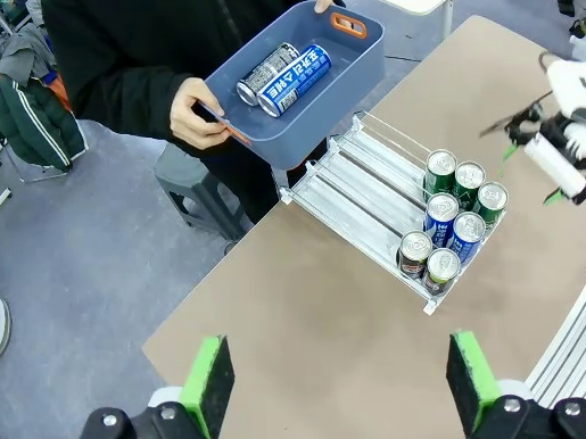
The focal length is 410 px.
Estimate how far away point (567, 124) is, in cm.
39.5
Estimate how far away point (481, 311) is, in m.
0.704
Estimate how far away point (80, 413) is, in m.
1.486
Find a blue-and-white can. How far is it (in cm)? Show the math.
Position in the image: (442, 214)
Endpoints: (426, 215), (453, 223)
Size in the image = sqrt((453 - 426)**2 + (223 - 215)**2) = 28 px
Actual size ~ 4.6 cm
Depth = focal length * actual size / size in the image = 410 * 4.6 / 28 = 67.4 cm
